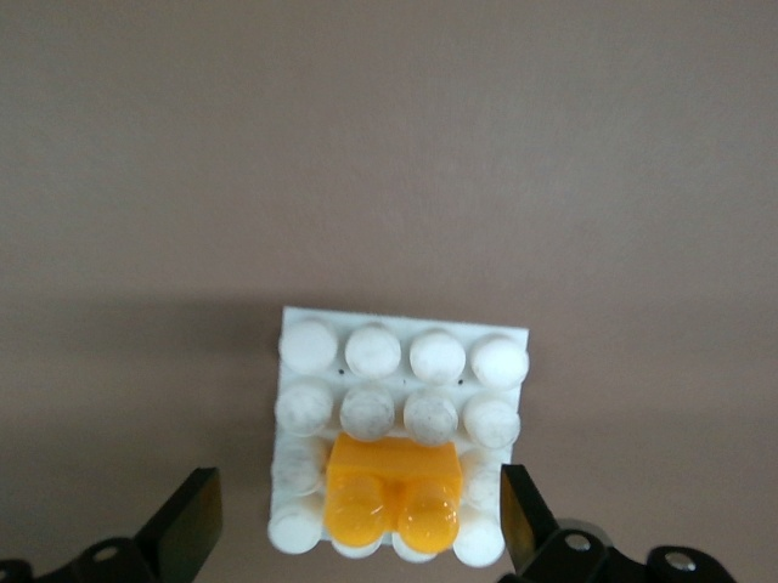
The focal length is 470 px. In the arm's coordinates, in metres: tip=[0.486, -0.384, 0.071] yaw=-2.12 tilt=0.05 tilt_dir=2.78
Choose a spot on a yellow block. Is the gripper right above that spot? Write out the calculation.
Yellow block: at (392, 491)
Going straight down, the gripper lands at: (369, 415)
Gap right in the image ≈ 0.010 m
Gap up in the image ≈ -0.023 m
Image right, in the arm's axes = (cos(yaw), sin(yaw)) = (cos(-2.12), sin(-2.12)) = (-0.522, -0.853)
Image up, in the arm's axes = (-sin(yaw), cos(yaw)) = (0.853, -0.522)
Move = gap right × image right + gap up × image up = 0.010 × (-0.522, -0.853) + (-0.023) × (0.853, -0.522) = (-0.025, 0.003) m
Target = tip + move = (0.486, -0.384) + (-0.025, 0.003) = (0.461, -0.381) m
Distance to move = √((-0.025)² + 0.003²) = 0.025 m
Lined up (within 0.02 m)? 0.025 ≥ 0.02, so no
